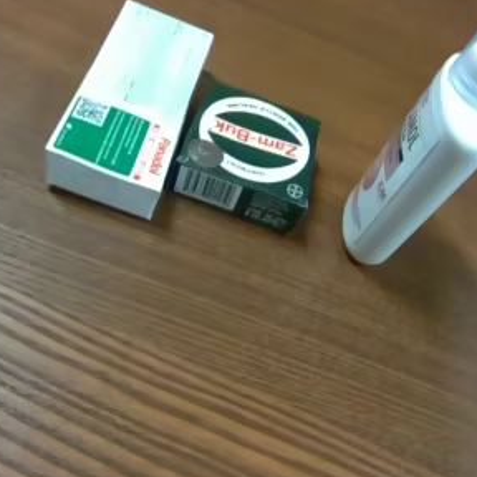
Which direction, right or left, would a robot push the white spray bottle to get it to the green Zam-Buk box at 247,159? Left
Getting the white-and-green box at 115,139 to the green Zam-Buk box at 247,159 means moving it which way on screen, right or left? Right
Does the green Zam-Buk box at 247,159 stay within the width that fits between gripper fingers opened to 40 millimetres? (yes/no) No
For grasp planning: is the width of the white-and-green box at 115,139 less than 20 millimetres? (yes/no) No
